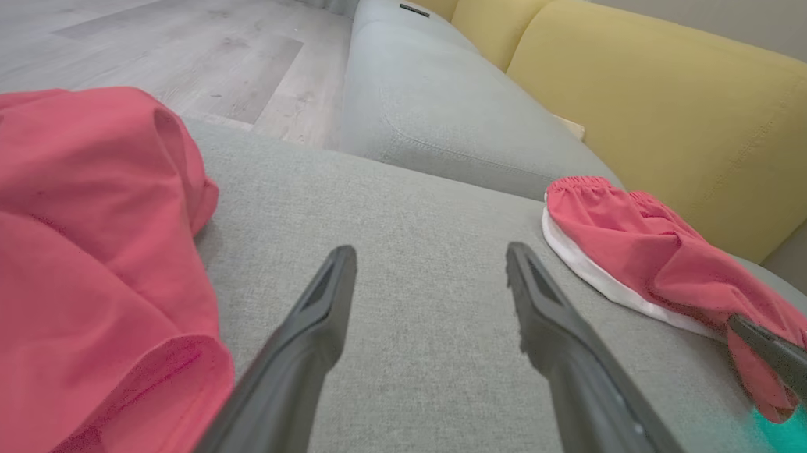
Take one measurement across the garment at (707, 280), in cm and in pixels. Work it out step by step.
Real size ≈ 7.1 cm
Endpoints: (673, 324), (727, 255)
Size in pixels = √((727 − 673)² + (324 − 255)²) = 88 px
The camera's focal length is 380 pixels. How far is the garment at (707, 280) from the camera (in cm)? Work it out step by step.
Depth = focal length × real size / size in pixels = 380 × 7.1 / 88 = 30.7 cm
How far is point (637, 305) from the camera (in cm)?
31.3
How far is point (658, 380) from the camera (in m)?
0.258
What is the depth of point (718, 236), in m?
0.749
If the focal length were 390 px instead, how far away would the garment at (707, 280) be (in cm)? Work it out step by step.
Depth = focal length × real size / size in pixels = 390 × 7.1 / 88 = 31.5 cm
